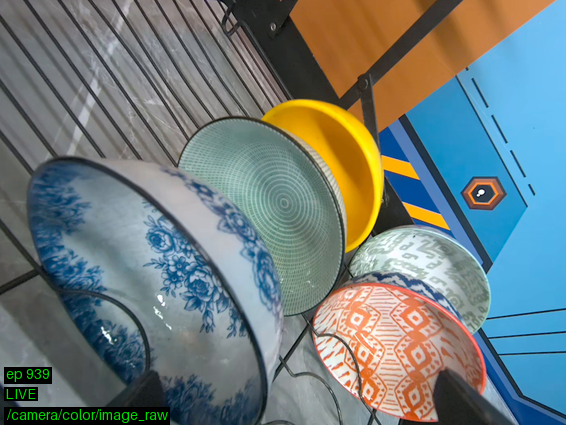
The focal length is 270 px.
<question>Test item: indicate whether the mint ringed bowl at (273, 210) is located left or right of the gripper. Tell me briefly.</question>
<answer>Hmm, left.</answer>
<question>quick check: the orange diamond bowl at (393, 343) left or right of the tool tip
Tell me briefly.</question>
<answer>right</answer>
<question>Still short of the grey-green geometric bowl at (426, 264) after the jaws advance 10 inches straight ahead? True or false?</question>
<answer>False.</answer>
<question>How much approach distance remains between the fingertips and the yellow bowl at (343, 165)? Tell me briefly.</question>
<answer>Something like 5.2 inches.</answer>
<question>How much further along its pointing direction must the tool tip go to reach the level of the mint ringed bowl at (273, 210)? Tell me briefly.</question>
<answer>About 4.7 inches.</answer>
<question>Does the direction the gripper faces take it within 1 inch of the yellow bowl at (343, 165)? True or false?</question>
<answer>False.</answer>
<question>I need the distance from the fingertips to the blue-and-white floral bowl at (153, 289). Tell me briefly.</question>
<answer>About 4.1 inches.</answer>
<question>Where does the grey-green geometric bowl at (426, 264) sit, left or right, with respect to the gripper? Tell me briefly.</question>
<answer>Confirmed: right.</answer>
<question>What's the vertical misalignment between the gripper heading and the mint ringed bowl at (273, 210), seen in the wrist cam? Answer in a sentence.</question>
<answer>I'd say 0.4 inches up.</answer>
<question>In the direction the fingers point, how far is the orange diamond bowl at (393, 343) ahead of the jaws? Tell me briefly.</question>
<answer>4.3 inches from the fingertips.</answer>
